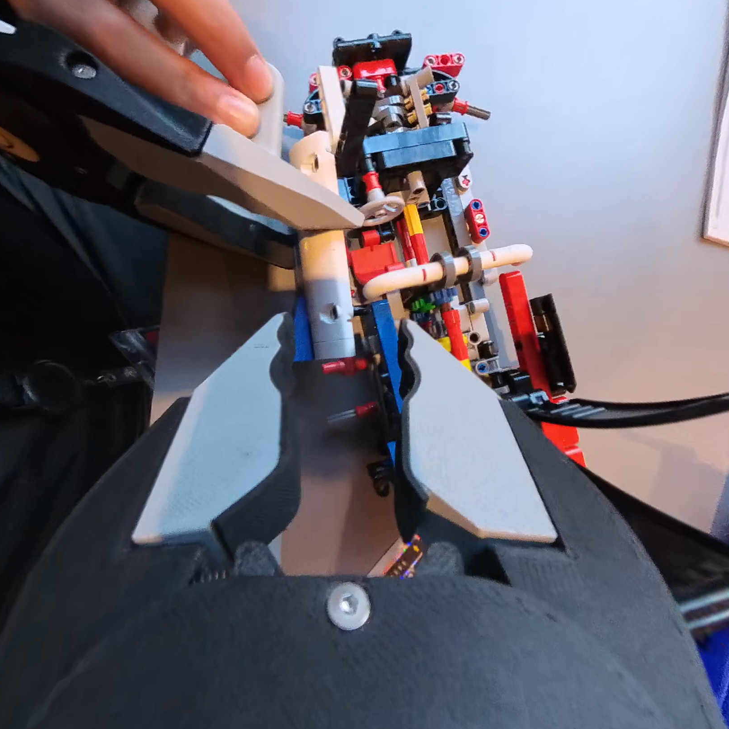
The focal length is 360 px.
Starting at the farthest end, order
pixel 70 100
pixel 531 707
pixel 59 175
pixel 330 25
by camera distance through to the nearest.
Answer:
pixel 330 25 → pixel 59 175 → pixel 70 100 → pixel 531 707

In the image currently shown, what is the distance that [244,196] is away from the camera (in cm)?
13.6

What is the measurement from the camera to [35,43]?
0.327ft

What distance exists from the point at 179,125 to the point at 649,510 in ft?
0.616

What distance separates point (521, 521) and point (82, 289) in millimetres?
257

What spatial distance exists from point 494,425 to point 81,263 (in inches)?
10.70

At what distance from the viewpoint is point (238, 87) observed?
13.4 centimetres

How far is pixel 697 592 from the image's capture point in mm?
85

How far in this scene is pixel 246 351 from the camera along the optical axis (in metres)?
0.111

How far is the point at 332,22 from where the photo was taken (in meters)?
0.217

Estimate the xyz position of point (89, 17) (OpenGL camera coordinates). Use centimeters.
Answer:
(-9.0, 11.4, -11.1)

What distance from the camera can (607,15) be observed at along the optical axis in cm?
24.5

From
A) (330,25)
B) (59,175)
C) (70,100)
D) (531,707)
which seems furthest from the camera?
(330,25)

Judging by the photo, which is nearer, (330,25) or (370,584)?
(370,584)

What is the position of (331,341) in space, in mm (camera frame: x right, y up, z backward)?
(-15, 11, -157)

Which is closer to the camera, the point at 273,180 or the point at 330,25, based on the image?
the point at 273,180

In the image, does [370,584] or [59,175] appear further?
[59,175]

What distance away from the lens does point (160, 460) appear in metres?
0.074

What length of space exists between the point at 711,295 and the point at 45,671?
0.343 metres

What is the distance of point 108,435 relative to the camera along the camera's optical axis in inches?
7.89

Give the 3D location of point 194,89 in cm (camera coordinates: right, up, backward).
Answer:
(-6.1, 9.8, -12.3)

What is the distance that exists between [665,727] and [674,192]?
0.305 m

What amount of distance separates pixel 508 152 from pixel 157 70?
0.654 feet
